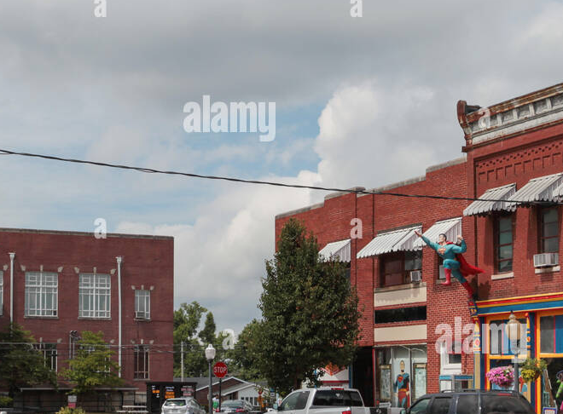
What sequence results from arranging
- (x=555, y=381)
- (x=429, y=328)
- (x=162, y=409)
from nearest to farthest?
(x=555, y=381), (x=429, y=328), (x=162, y=409)

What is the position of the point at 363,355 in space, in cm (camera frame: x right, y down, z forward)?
(310, 561, 4507)

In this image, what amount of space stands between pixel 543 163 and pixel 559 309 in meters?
4.36

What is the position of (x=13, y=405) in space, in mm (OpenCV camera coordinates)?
(-16320, 12064, 71783)

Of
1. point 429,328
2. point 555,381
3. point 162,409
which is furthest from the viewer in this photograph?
point 162,409

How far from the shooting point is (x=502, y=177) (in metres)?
37.1

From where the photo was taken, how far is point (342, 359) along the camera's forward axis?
4117 centimetres

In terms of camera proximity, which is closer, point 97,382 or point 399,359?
point 399,359

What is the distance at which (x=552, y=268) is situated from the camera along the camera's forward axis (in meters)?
34.5

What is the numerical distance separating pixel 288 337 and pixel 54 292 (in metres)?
41.7

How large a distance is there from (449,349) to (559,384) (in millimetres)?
5931

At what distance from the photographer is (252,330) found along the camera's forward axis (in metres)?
42.6

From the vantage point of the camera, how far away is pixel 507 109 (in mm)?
36749

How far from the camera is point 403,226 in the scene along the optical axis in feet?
140

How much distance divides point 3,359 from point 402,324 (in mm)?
38856

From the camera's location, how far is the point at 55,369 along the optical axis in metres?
77.7

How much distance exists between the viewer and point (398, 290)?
42.8 metres

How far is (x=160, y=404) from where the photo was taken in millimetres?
74624

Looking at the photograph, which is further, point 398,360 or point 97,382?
point 97,382

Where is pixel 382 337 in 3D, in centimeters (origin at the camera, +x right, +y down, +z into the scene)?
(369, 478, 4366)

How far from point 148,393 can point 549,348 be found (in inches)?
1748

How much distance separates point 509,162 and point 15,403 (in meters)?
47.0
